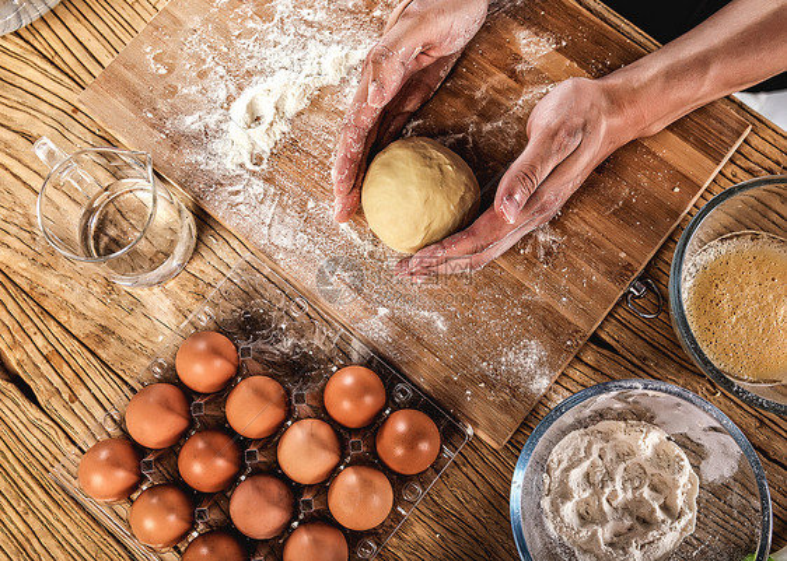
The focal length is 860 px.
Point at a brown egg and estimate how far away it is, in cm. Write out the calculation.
Position in the image: (408, 441)
Endpoints: (405, 474), (412, 409)
Apparent size = √((412 − 405)² + (474 − 409)²) = 65 px
Actual size ≈ 4.4 cm
Distance = focal length × actual size ÷ apparent size = 860 × 4.4 ÷ 65 = 58.2 cm
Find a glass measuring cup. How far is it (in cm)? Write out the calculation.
Position in the image: (114, 214)
Endpoints: (34, 150), (184, 265)
Apparent size = √((184 − 34)² + (265 − 150)²) = 189 px
Actual size ≈ 13.6 cm
Distance = focal length × actual size ÷ apparent size = 860 × 13.6 ÷ 189 = 61.9 cm
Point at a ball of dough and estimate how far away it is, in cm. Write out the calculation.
Position in the image: (418, 193)
Endpoints: (366, 217), (471, 169)
Apparent size = √((471 − 366)² + (217 − 169)²) = 115 px
Actual size ≈ 7.9 cm
Distance = focal length × actual size ÷ apparent size = 860 × 7.9 ÷ 115 = 59.1 cm
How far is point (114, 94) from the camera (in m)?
0.634
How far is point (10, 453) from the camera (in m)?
0.616
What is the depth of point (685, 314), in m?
0.569
